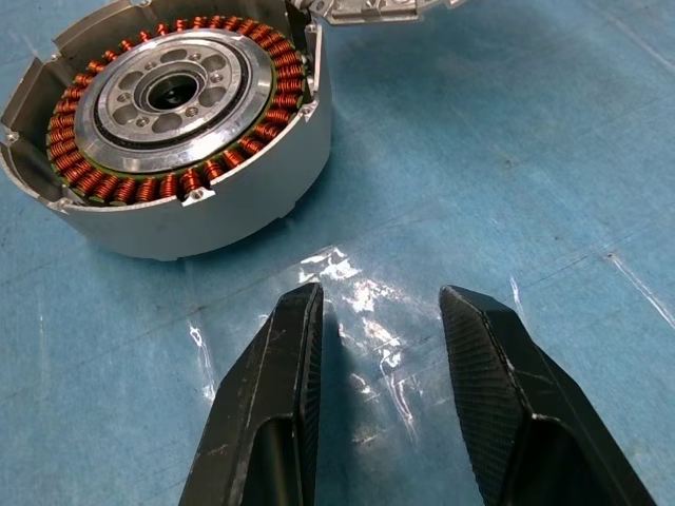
Which one is closer to the lens, the surface at [590, 151] or the surface at [431, 467], in this image?
It looks like the surface at [431, 467] is nearer.

For the log: distance between the motor housing located at [174, 117] and the surface at [431, 467] in millimeters?
About 108 millimeters.

Give an estimate of the distance between the surface at [602, 205] and the surface at [637, 389]. Use millimeters.
About 51 millimeters apart.

Tell me the distance from the camera to the motor housing located at [174, 117]. Use millimeters.
Close to 111 millimeters.

For the surface at [637, 389] and the surface at [460, 212], which is farther from the camera?
It's the surface at [460, 212].

Distance from the surface at [231, 85] to the surface at [173, 415] in millimeters?
88 millimeters or so.

Tell me how far into the scene the surface at [602, 205] sits, measured from the camera. Use millimeters.
About 118 millimeters.

Distance of the surface at [231, 85] from the lens in millimeters?
Close to 113 millimeters.

